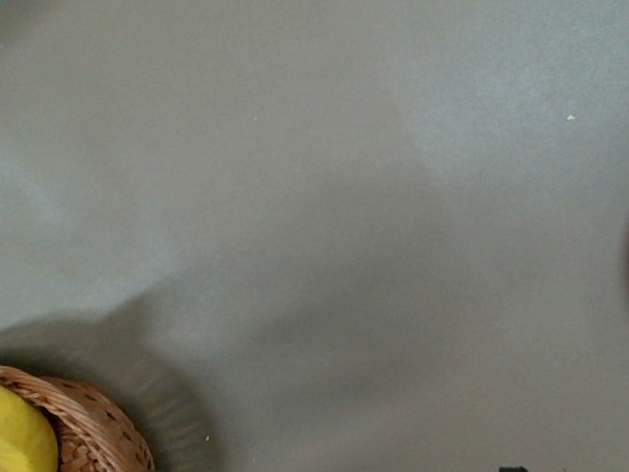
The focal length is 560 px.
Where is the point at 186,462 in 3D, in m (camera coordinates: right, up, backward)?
(-0.109, -0.194, -0.470)

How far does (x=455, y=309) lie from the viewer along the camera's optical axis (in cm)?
40.0

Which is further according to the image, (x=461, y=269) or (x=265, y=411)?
(x=265, y=411)

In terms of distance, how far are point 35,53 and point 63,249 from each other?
0.149 metres

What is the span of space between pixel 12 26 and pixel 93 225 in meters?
0.157

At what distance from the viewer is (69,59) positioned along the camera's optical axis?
441 millimetres

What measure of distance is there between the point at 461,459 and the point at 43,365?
0.358 meters

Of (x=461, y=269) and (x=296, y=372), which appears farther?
(x=296, y=372)

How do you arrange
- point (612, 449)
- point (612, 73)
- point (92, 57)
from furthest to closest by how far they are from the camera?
point (92, 57)
point (612, 449)
point (612, 73)

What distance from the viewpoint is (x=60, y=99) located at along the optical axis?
0.447m

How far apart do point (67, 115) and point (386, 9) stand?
9.92 inches

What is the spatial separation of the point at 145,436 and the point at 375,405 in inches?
7.95

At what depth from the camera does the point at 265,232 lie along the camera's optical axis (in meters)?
0.425

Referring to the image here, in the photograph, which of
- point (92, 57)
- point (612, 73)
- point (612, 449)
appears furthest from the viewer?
point (92, 57)

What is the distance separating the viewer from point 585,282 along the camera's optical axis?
0.376 metres

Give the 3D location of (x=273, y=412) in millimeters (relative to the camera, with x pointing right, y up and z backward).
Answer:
(-33, -144, -445)

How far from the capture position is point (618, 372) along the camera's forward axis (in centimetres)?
37.8

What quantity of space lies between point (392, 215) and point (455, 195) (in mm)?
47

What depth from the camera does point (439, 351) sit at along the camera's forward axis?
1.335 feet

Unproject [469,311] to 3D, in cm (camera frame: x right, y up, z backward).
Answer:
(11.5, -5.6, -39.8)

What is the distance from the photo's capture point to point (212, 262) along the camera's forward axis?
1.438 ft

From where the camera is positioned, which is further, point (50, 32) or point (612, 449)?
point (50, 32)

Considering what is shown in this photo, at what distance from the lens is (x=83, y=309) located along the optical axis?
0.470 metres
